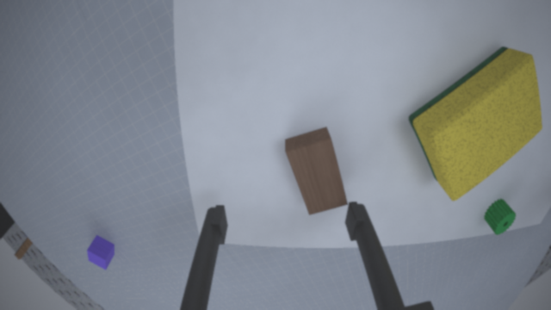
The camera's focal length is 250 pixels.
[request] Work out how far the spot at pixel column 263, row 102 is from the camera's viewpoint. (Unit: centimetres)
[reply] 14.6 cm
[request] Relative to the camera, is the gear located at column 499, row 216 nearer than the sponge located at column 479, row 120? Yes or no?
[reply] no
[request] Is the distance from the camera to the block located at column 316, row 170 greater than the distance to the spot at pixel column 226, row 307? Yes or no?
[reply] no
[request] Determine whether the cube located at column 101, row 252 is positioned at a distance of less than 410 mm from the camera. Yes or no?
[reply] yes
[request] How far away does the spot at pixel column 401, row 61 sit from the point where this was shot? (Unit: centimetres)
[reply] 13.0 cm
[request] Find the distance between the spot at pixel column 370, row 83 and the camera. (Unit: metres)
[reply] 0.138 m
